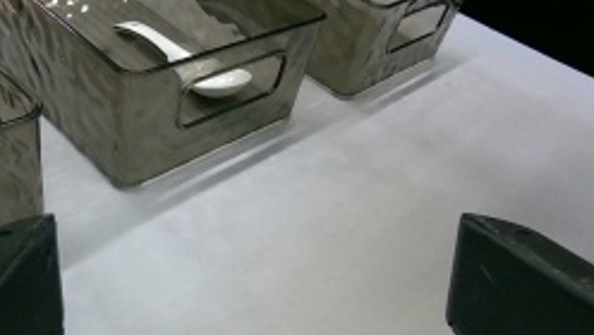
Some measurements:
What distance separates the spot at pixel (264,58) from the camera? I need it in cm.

31.2

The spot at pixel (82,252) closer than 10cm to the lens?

No.

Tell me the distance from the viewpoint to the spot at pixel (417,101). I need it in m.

0.443

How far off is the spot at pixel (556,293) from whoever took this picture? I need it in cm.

7.9

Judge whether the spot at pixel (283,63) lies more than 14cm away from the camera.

Yes.

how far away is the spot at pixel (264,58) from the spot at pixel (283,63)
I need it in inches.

0.7

